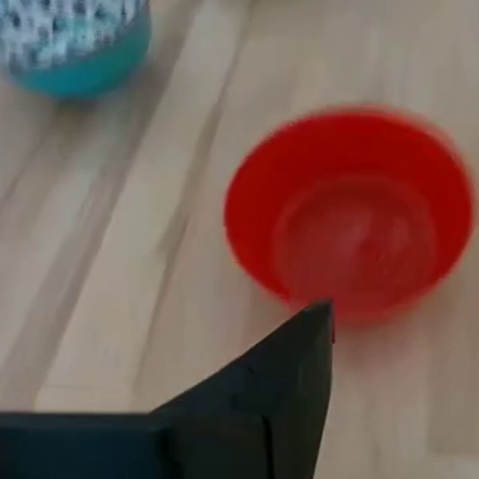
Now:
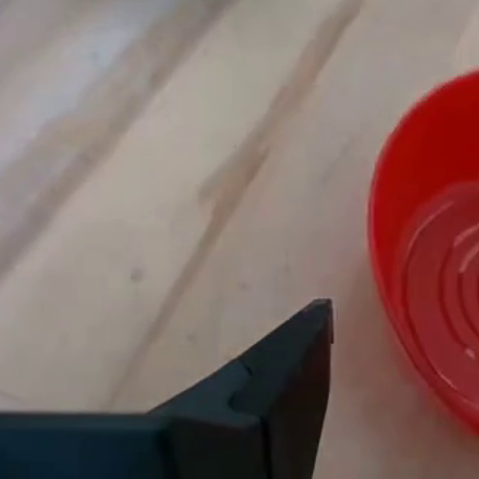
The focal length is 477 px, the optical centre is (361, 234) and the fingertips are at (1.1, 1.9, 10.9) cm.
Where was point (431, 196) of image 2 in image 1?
[283, 206]
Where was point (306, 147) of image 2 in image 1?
[211, 204]
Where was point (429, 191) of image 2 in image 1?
[283, 206]
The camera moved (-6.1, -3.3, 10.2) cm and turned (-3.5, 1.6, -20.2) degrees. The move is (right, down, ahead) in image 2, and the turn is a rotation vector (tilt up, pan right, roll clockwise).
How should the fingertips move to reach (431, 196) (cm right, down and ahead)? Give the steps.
Match in image 1: (283, 206)
Lens distortion: small
Corrected for the turn = (283, 206) rotated by (3.5, -1.6, 20.2) degrees = (289, 149)
Disparity in x = 289 - 431 = -142 px
Pixels from centre = 289 - 361 = -72 px
Depth = (focal length · move right - pixels from centre · move ahead) / disparity = (477 · (-6.1) - (-72) · 10.2) / (-142) = (-2909.7 - (-734.4)) / (-142) = -2175.3 / (-142) = 15.3 cm
Right of the camera = (x - centre x) · depth / focal length = (431 - 361) · 15.3 / 477 = 2.2 cm
Down from the camera = (y - centre y) · depth / focal length = (196 - 234) · 15.3 / 477 = -1.2 cm
From the fingertips = (right, down, depth) - fingertips = (2.2, -1.2, 15.3) - (1.1, 1.9, 10.9) = (1.1, -3.1, 4.4) cm
Would closing now pinch that exact spot? no
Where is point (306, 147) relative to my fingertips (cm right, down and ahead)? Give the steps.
Match in image 1: (211, 204)
Lens distortion: small
Corrected for the turn = (211, 204) rotated by (3.5, -1.6, 20.2) degrees = (220, 121)
Disparity in x = 220 - 306 = -86 px
Pixels from centre = 220 - 361 = -141 px
Depth = (focal length · move right - pixels from centre · move ahead) / disparity = (477 · (-6.1) - (-141) · 10.2) / (-86) = (-2909.7 - (-1438.2)) / (-86) = -1471.5 / (-86) = 17.1 cm
Right of the camera = (x - centre x) · depth / focal length = (306 - 361) · 17.1 / 477 = -2.0 cm
Down from the camera = (y - centre y) · depth / focal length = (147 - 234) · 17.1 / 477 = -3.1 cm
From the fingertips = (right, down, depth) - fingertips = (-2.0, -3.1, 17.1) - (1.1, 1.9, 10.9) = (-3.1, -5.0, 6.2) cm
Would closing now pinch that exact spot? no
